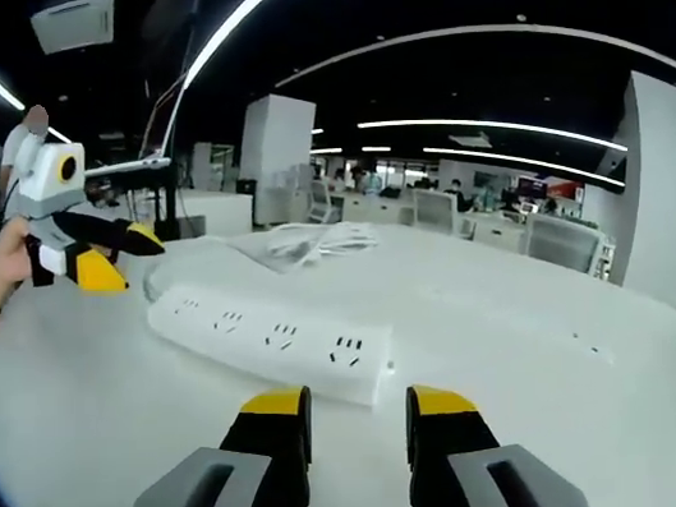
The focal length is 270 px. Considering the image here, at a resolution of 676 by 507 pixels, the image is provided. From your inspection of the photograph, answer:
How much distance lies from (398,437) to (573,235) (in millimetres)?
1371

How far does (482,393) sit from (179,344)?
238 mm

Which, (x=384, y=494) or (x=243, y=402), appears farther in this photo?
(x=243, y=402)

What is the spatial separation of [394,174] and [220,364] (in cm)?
513.0

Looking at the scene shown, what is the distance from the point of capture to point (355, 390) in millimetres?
151

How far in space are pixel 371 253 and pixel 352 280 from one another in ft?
0.52

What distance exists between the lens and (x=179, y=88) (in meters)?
0.51

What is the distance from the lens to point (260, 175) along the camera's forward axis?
4.23 meters

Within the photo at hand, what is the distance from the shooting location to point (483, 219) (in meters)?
2.11

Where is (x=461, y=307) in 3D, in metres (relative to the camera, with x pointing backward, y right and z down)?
(-0.300, 0.150, 0.064)

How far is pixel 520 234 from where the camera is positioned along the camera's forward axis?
1.72 metres

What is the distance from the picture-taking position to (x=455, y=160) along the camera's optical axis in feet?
15.15

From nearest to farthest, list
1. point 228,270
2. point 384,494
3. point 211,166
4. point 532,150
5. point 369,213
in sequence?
point 384,494 → point 228,270 → point 369,213 → point 532,150 → point 211,166

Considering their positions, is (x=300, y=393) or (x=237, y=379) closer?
(x=300, y=393)

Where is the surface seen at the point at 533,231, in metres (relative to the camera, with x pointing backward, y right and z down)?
(-1.084, 0.958, -0.126)

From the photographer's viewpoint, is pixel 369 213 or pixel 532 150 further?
pixel 532 150

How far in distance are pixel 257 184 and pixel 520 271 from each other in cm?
431.8

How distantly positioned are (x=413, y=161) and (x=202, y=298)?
16.946 ft

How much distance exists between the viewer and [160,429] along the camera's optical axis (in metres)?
0.10

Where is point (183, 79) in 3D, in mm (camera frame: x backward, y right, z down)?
(-511, -409, -456)

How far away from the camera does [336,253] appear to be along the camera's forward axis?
1.588ft

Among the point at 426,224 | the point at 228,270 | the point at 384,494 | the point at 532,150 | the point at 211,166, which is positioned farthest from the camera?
the point at 211,166

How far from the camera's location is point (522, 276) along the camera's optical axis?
0.45 m
